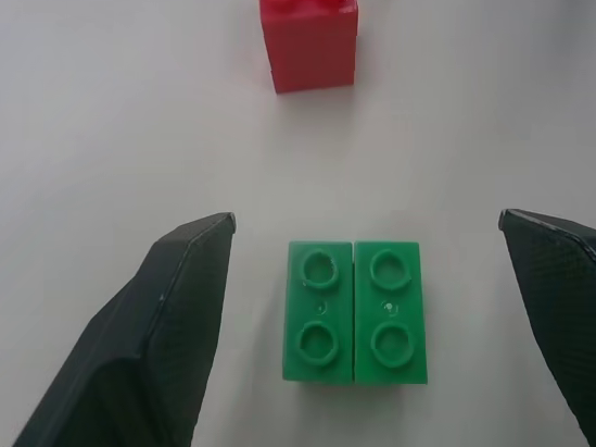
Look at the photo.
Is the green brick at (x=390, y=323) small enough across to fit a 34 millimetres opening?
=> Yes.
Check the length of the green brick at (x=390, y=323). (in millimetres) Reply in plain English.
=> It comes to about 32 millimetres.
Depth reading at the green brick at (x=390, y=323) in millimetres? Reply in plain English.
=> Its depth is about 97 millimetres.
